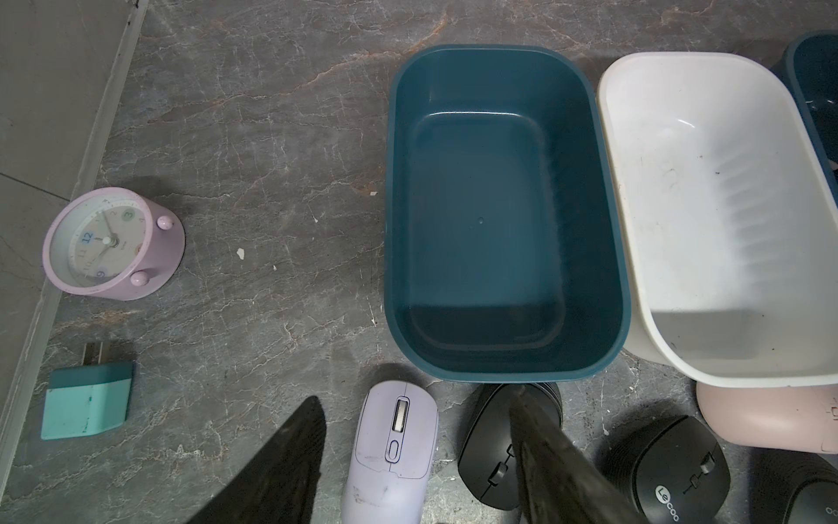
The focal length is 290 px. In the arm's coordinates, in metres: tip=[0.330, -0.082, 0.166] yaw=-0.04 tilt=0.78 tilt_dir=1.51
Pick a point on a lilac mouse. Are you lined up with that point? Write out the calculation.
Lilac mouse: at (392, 453)
Going straight down, the gripper lands at: (415, 376)
Gap right in the image ~ -0.016 m
Gap up in the image ~ -0.043 m
Image right, in the arm's axes = (cos(yaw), sin(yaw)) = (cos(-0.04), sin(-0.04)) = (0.999, -0.040)
Image up, in the arm's axes = (-sin(yaw), cos(yaw)) = (0.040, 0.999)
Move = gap right * image right + gap up * image up = -0.016 * (0.999, -0.040) + (-0.043) * (0.040, 0.999) = (-0.018, -0.042) m
Goal = tip + move = (0.330, -0.082) + (-0.018, -0.042) = (0.312, -0.124) m
Distance to move = sqrt((-0.018)**2 + (-0.042)**2) = 0.046 m
Lined up (within 0.02 m)? 0.046 >= 0.02, so no
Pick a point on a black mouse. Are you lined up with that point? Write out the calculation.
Black mouse: at (492, 457)
Going straight down, the gripper lands at: (415, 376)
Gap right in the image ~ 0.054 m
Gap up in the image ~ -0.048 m
Image right, in the arm's axes = (cos(yaw), sin(yaw)) = (cos(-0.04), sin(-0.04)) = (0.999, -0.040)
Image up, in the arm's axes = (-sin(yaw), cos(yaw)) = (0.040, 0.999)
Move = gap right * image right + gap up * image up = 0.054 * (0.999, -0.040) + (-0.048) * (0.040, 0.999) = (0.052, -0.050) m
Goal = tip + move = (0.330, -0.082) + (0.052, -0.050) = (0.382, -0.132) m
Distance to move = sqrt(0.052**2 + (-0.050)**2) = 0.072 m
Lined up (within 0.02 m)? 0.072 >= 0.02, so no
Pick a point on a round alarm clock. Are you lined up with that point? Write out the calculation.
Round alarm clock: at (108, 245)
Going straight down, the gripper lands at: (415, 376)
Gap right in the image ~ -0.251 m
Gap up in the image ~ 0.098 m
Image right, in the arm's axes = (cos(yaw), sin(yaw)) = (cos(-0.04), sin(-0.04)) = (0.999, -0.040)
Image up, in the arm's axes = (-sin(yaw), cos(yaw)) = (0.040, 0.999)
Move = gap right * image right + gap up * image up = -0.251 * (0.999, -0.040) + 0.098 * (0.040, 0.999) = (-0.247, 0.108) m
Goal = tip + move = (0.330, -0.082) + (-0.247, 0.108) = (0.083, 0.026) m
Distance to move = sqrt((-0.247)**2 + 0.108**2) = 0.270 m
Lined up (within 0.02 m)? 0.270 >= 0.02, so no
